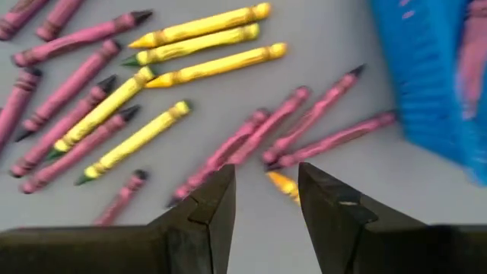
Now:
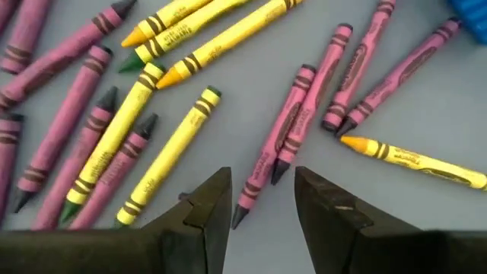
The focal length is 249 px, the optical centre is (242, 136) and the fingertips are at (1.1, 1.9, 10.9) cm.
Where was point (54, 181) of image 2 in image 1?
[49, 129]
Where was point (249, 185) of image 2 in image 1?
[188, 182]
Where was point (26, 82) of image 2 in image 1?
[51, 50]
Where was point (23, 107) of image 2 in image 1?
[43, 66]
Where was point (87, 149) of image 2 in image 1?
[80, 115]
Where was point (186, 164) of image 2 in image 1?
[147, 150]
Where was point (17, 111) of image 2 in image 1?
[39, 68]
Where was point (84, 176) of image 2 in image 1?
[71, 134]
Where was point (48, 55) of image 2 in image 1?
[72, 36]
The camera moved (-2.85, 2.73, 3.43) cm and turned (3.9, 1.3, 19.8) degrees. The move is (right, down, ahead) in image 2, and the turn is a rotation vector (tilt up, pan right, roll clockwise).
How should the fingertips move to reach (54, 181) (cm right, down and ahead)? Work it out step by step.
Match in image 1: (49, 129)
Lens distortion: small
Corrected for the turn = (49, 129) rotated by (-3.9, -1.3, -19.8) degrees = (50, 214)
Disparity in y = 214 - 181 = 33 px
Pixels from centre = 214 - 136 = 78 px
Depth = (focal length · move down - pixels from centre · move ahead) / disparity = (249 · 2.73 - 78 · 3.43) / 33 = (679.77 - 267.54) / 33 = 412.23 / 33 = 12.5 cm
Right of the camera ≈ -9.6 cm
Down from the camera ≈ 2.3 cm
Offset = (right, down, depth) - fingertips = (-9.6, 2.3, 12.5) - (1.1, 1.9, 10.9) = (-10.7, 0.4, 1.6) cm
Between the fingers? no
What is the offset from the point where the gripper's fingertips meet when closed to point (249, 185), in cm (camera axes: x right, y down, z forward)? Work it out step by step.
Match in image 1: (188, 182)
Lens distortion: small
Corrected for the turn = (188, 182) rotated by (-3.9, -1.3, -19.8) degrees = (203, 217)
Disparity in x = 203 - 249 = -46 px
Pixels from centre = 203 - 242 = -39 px
Depth = (focal length · move right - pixels from centre · move ahead) / disparity = (249 · (-2.85) - (-39) · 3.43) / (-46) = (-709.65 - (-133.77)) / (-46) = -575.88 / (-46) = 12.5 cm
Right of the camera = (x - centre x) · depth / focal length = (249 - 242) · 12.5 / 249 = 0.4 cm
Down from the camera = (y - centre y) · depth / focal length = (185 - 136) · 12.5 / 249 = 2.5 cm
Offset = (right, down, depth) - fingertips = (0.4, 2.5, 12.5) - (1.1, 1.9, 10.9) = (-0.7, 0.6, 1.6) cm
Between the fingers? maybe
